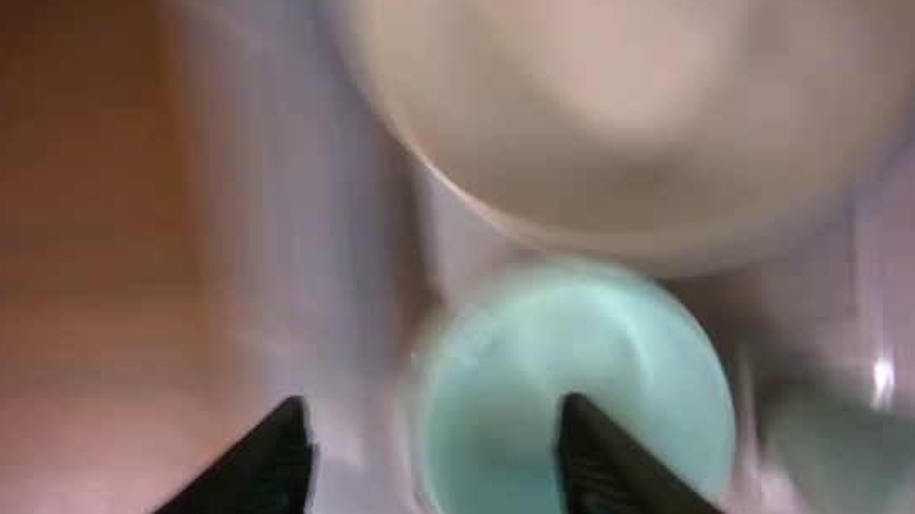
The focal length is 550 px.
Robot self-check: advance 20 cm in gripper direction; still short of the teal bowl at <575, 327>?
nope
Within 3.5 cm, is the end effector aimed at the teal bowl at <575, 327>?
nope
